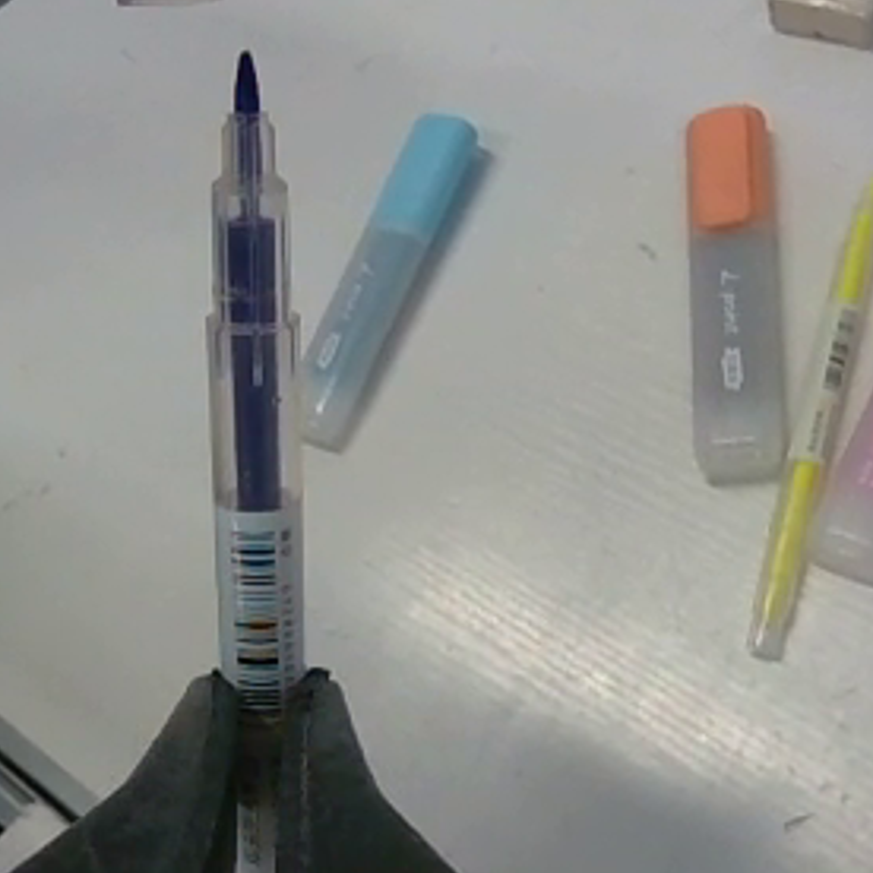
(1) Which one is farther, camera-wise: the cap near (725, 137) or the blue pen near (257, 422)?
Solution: the cap
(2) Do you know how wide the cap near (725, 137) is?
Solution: 2.3 cm
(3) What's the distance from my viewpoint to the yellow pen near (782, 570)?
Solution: 32.8 cm
